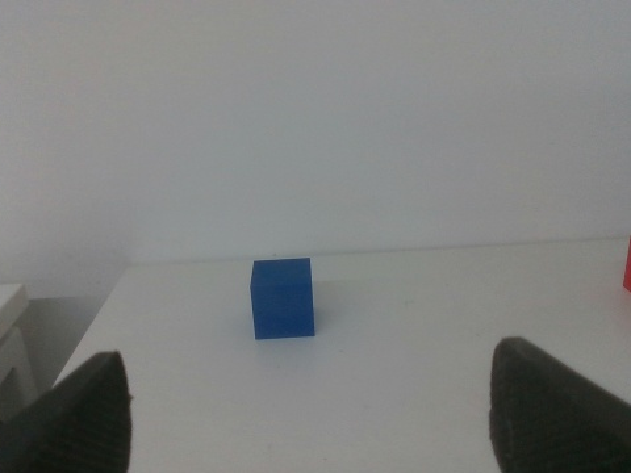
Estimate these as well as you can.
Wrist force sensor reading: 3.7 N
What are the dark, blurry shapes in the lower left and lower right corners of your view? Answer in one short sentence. They look like the fingers of my own gripper.
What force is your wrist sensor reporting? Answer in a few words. 3.7 N
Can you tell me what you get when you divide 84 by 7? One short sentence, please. 84 divided by 7 is 12.
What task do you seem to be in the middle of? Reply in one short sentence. I seem to be getting ready to pick up a block from a table with my open gripper.
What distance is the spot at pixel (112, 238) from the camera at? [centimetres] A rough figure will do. The z-distance from the camera to the spot at pixel (112, 238) is 65 cm.
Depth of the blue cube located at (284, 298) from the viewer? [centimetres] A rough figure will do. The estimated depth of the blue cube located at (284, 298) from the camera is 49 cm.
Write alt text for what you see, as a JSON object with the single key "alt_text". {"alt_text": "A robot gripper's dark fingers frame a pale tabletop with a blue cube on it, in front of a plain light wall."}
